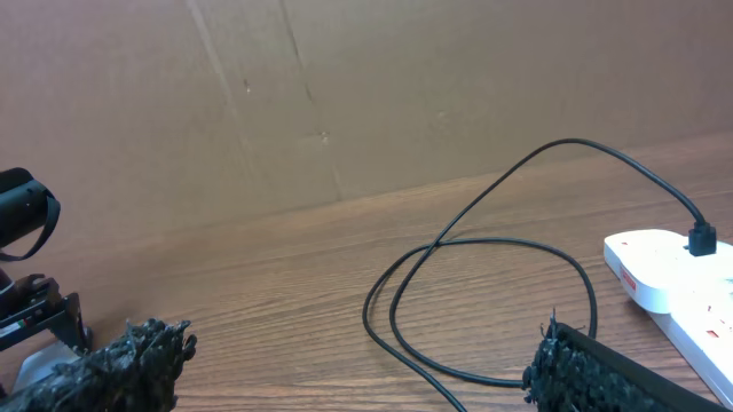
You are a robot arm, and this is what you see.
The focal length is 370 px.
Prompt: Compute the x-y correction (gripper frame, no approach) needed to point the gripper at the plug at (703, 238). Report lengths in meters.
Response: In the end effector's frame, pointing the fingers straight at the plug at (703, 238) calls for a shift of 0.24 meters right and 0.06 meters down.

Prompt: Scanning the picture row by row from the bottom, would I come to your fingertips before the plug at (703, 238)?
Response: Yes.

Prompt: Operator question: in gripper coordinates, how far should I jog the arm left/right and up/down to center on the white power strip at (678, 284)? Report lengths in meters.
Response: Move the gripper 0.22 meters right and 0.09 meters down.

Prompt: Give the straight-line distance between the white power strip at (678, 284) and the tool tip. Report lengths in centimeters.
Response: About 27 centimeters.

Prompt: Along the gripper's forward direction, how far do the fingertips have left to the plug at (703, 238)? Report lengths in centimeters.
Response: 15 centimeters in the pointing direction.

